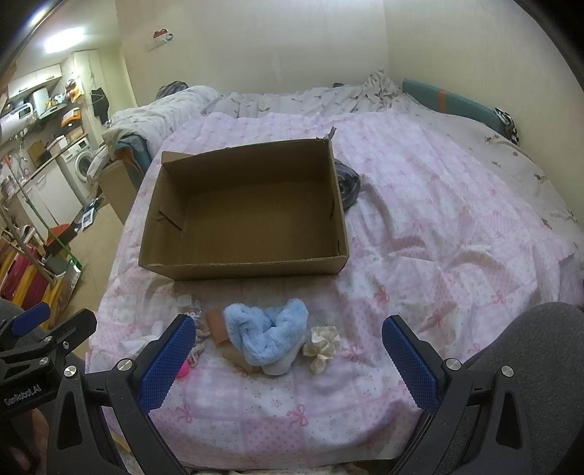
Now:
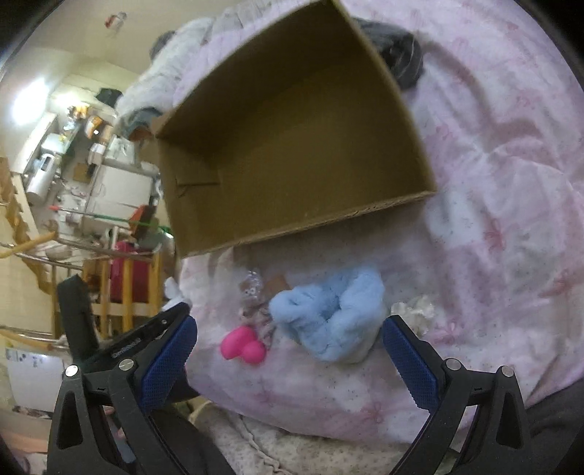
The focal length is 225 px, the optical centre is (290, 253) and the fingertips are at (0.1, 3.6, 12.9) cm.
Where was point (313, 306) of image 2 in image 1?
[257, 318]
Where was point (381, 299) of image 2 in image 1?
[306, 321]
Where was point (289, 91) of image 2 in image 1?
[265, 187]
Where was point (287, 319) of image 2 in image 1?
[239, 320]
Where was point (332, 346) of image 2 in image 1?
[270, 346]
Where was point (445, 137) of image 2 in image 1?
[356, 244]
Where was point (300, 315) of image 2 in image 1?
[249, 319]
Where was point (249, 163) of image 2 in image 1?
[214, 225]
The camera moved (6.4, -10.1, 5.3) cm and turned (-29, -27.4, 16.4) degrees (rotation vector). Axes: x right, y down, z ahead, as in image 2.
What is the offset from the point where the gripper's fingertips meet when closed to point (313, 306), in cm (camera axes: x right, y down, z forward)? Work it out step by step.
In image 1: (257, 318)
Lens distortion: small
Corrected for the turn = (257, 318) rotated by (29, 27.4, -16.4) degrees = (372, 192)
Disparity in y = 192 - 306 = -114 px
Pixels from centre = 192 - 253 = -61 px
Depth = (focal length * move down - pixels from centre * move ahead) / disparity = (225 * (-10.1) - (-61) * 5.3) / (-114) = (-2272.5 - (-323.3)) / (-114) = -1949.2 / (-114) = 17.1 cm
Right of the camera = (x - centre x) * depth / focal length = (313 - 290) * 17.1 / 225 = 1.7 cm
Down from the camera = (y - centre y) * depth / focal length = (306 - 253) * 17.1 / 225 = 4.0 cm
From the fingertips = (right, down, depth) - fingertips = (1.7, 4.0, 17.1) - (0.1, 3.6, 12.9) = (1.6, 0.4, 4.2) cm
Is that point where the fingertips would close? no
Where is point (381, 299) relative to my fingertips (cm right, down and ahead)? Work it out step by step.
In image 1: (306, 321)
Lens distortion: small
Corrected for the turn = (306, 321) rotated by (29, 27.4, -16.4) degrees = (432, 179)
Disparity in y = 179 - 299 = -120 px
Pixels from centre = 179 - 253 = -74 px
Depth = (focal length * move down - pixels from centre * move ahead) / disparity = (225 * (-10.1) - (-74) * 5.3) / (-120) = (-2272.5 - (-392.2)) / (-120) = -1880.3 / (-120) = 15.7 cm
Right of the camera: about 6.9 cm
Down from the camera: about 3.5 cm
From the fingertips = (right, down, depth) - fingertips = (6.9, 3.5, 15.7) - (0.1, 3.6, 12.9) = (6.8, -0.1, 2.8) cm
Is that point where the fingertips would close? no
